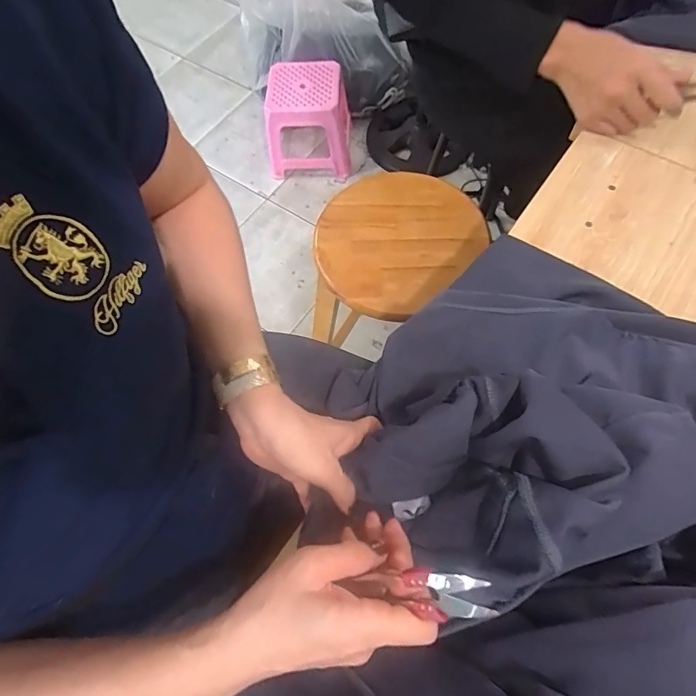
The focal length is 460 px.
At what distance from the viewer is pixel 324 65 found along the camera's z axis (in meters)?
1.42

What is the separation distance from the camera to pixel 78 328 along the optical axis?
0.655ft

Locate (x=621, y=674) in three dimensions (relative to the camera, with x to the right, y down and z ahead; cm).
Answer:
(15.1, 18.0, 25.3)

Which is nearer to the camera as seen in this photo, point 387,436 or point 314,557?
point 314,557

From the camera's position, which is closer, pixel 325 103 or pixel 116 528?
pixel 116 528

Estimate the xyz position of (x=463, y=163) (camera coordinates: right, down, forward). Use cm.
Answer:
(39.5, -62.9, 156.3)

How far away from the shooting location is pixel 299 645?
0.25 meters

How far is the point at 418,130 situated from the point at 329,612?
160.8 cm

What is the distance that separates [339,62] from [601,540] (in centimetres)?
160.5

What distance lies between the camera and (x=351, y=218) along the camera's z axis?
0.76 meters

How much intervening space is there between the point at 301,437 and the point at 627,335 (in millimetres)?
349

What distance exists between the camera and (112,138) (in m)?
0.21

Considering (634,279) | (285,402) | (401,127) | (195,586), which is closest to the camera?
(285,402)

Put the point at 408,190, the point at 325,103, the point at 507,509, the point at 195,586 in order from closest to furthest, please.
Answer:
the point at 507,509
the point at 195,586
the point at 408,190
the point at 325,103

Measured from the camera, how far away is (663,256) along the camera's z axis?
20.49 inches

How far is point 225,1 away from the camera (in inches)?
77.55

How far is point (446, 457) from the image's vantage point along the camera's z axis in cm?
33.7

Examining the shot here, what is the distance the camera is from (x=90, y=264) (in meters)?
0.20

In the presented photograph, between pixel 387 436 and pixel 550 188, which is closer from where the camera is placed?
pixel 387 436

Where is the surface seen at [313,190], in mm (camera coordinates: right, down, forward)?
(-118, -539, 1565)

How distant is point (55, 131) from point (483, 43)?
64.6 centimetres

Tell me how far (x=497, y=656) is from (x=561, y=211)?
1.550 feet

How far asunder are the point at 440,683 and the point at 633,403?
0.26 metres
